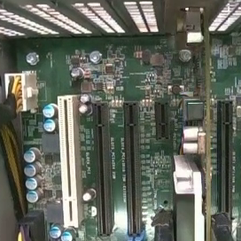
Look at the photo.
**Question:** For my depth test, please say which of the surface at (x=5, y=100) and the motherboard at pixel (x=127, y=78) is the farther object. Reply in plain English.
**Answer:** That's the motherboard at pixel (x=127, y=78).

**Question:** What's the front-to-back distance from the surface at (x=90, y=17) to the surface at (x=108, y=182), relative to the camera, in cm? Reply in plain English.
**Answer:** My estimate is 7.2 cm.

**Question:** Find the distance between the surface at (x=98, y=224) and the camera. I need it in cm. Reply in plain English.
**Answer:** That's 24.2 cm.

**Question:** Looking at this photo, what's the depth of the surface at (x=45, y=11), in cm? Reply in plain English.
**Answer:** Roughly 15.6 cm.

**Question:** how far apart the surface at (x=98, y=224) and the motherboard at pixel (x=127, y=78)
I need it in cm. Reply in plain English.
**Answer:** 10.1 cm

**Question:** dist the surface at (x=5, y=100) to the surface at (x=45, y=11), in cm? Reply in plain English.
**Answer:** Straight line: 6.4 cm.

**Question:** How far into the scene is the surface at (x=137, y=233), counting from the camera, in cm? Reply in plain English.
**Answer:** Around 23.9 cm.

